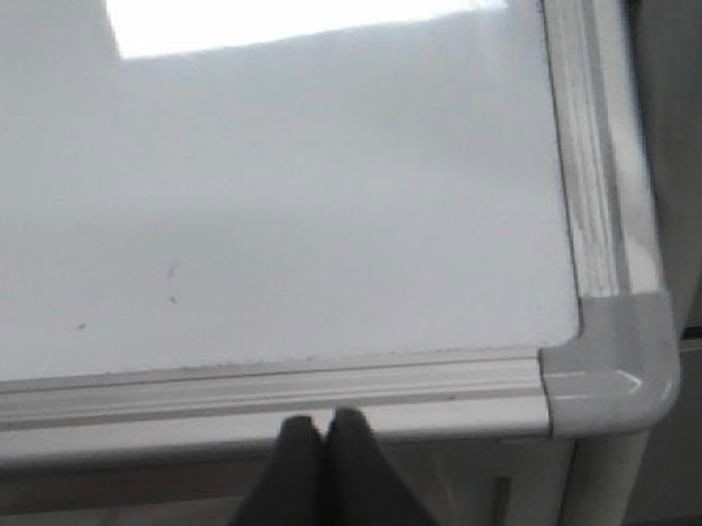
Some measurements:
Which lies at the greater depth: the point at (502, 507) or the grey stand post seen at (696, 108)?
point at (502, 507)
How much distance separates the camera from the point at (649, 392)? (in millimetres)
180
What's the camera depth reading for the point at (683, 257)? (in millimetres)
200
How far away does the point at (264, 241) sit from the point where this was shot? (in millimetres)
189
what is distance of the point at (492, 235) to the camera
(in millimetres)
191
How far is the point at (525, 260) from where the picture was taken? (in millimetres)
189
Please tell me the depth of the point at (477, 240) as seen from the camera. (in millimetres)
190
